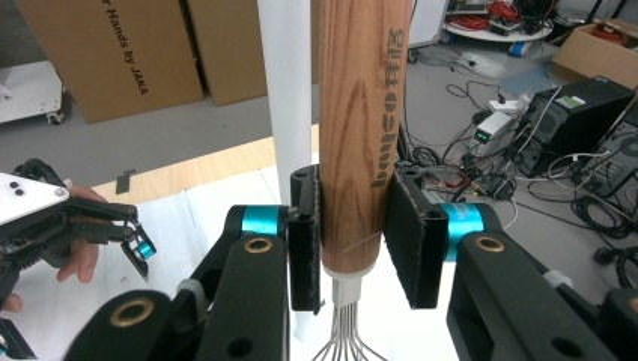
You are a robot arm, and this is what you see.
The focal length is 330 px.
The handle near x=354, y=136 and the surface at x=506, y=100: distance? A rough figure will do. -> In the real scene, the handle near x=354, y=136 and the surface at x=506, y=100 are separated by 214 cm, point to point.
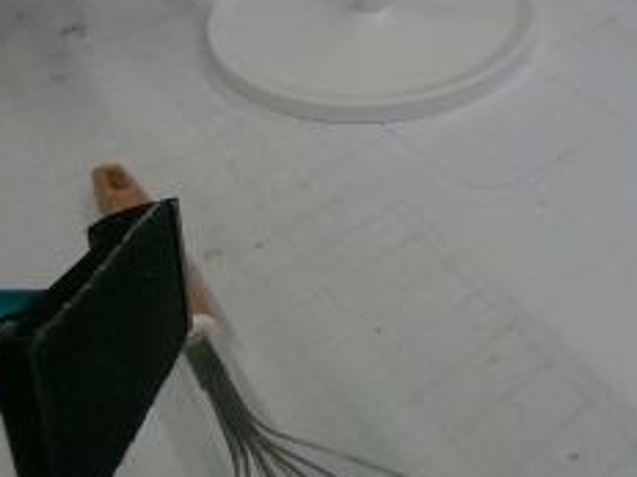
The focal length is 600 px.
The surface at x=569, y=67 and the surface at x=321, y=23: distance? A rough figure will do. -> In the real scene, the surface at x=569, y=67 and the surface at x=321, y=23 are separated by 15 cm, point to point.
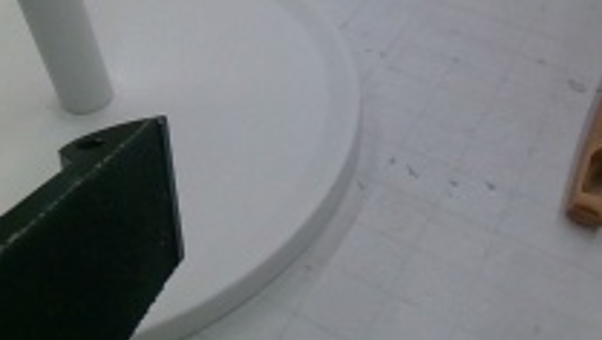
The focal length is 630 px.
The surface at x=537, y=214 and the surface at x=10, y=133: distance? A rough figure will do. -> In the real scene, the surface at x=537, y=214 and the surface at x=10, y=133 are separated by 20 cm, point to point.
